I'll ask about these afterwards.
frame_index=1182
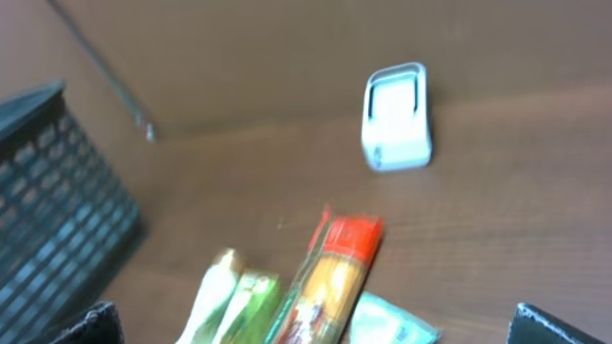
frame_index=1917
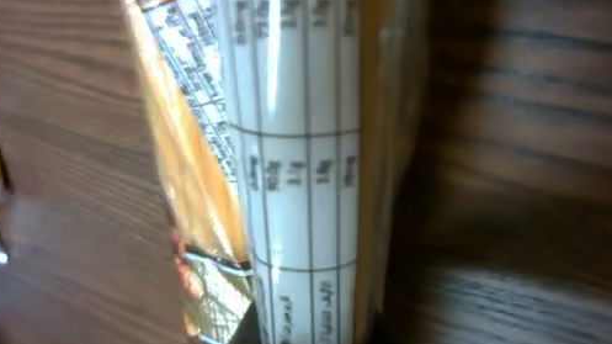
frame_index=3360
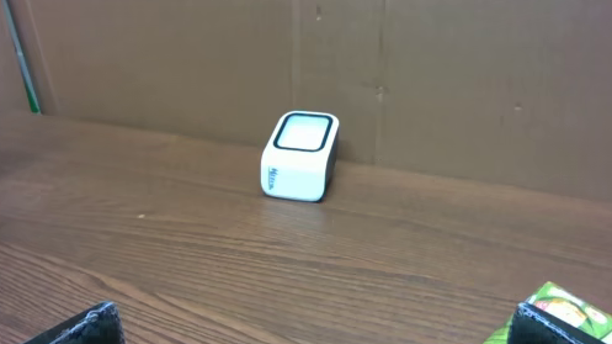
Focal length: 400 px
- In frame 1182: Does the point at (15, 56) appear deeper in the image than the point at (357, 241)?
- yes
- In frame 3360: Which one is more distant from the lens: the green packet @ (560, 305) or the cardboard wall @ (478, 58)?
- The cardboard wall.
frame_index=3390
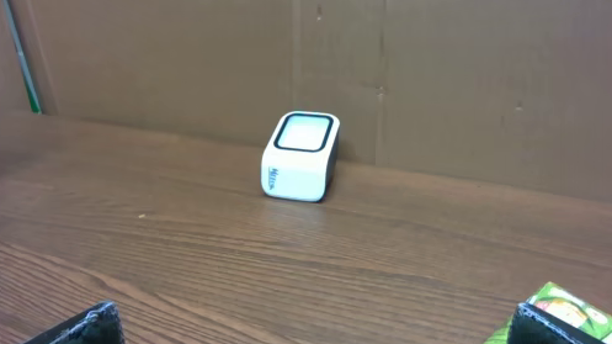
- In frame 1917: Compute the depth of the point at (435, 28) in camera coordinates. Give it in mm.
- Roughly 82 millimeters.
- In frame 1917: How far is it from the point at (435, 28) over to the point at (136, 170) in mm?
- ~128 millimeters
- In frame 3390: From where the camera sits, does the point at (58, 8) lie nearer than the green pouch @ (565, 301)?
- no
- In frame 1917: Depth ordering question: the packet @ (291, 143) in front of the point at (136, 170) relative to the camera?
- yes
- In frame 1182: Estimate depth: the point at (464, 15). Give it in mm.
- I'd say 550 millimeters.
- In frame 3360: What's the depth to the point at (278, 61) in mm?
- Around 660 millimeters.
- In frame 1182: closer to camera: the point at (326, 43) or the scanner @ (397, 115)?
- It's the scanner @ (397, 115).
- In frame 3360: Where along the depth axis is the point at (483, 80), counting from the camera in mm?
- The depth is 543 millimeters.
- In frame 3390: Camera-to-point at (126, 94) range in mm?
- It's about 837 millimeters away.
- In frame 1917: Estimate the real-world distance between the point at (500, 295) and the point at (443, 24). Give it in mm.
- Close to 64 millimeters.
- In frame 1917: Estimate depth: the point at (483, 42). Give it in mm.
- It's about 78 millimeters away.
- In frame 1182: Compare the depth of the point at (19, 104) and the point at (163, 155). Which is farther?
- My answer is the point at (163, 155).
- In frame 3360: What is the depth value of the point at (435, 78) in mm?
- Estimated at 568 millimeters.
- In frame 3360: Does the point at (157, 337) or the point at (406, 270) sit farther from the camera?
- I'd go with the point at (406, 270).
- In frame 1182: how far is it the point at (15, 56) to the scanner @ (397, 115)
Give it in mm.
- Best guess: 887 millimeters.
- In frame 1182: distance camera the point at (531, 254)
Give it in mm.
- Looks like 384 millimeters.
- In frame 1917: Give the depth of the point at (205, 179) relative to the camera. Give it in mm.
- Its depth is about 102 millimeters.
